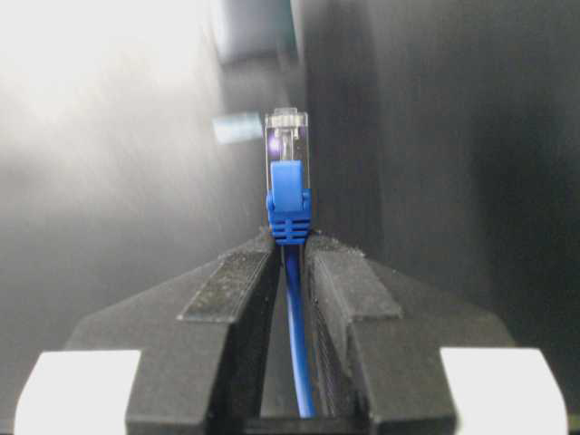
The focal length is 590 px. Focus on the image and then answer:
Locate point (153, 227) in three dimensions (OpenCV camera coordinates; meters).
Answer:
(-0.051, 0.001, 0.226)

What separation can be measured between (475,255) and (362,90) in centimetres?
7.6

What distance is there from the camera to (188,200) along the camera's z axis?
0.227 meters

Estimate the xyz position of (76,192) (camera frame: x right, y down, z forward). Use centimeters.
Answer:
(-8.2, -1.3, 23.1)

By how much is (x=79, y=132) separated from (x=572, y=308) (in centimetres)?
19.7

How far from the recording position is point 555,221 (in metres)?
0.213

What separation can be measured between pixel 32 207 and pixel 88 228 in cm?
2.5

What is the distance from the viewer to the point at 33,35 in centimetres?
24.5

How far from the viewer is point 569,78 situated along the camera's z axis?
223mm

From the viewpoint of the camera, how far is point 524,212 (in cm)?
21.5

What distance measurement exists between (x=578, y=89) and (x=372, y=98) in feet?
0.254

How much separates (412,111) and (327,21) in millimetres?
50

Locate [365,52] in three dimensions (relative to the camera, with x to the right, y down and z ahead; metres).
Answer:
(0.031, -0.068, 0.231)

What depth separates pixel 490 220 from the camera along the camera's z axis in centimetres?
21.5

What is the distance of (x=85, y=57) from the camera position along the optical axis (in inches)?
9.52

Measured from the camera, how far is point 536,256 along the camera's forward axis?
0.211m

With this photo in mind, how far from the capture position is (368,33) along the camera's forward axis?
0.233m

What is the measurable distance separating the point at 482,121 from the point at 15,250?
0.610 ft
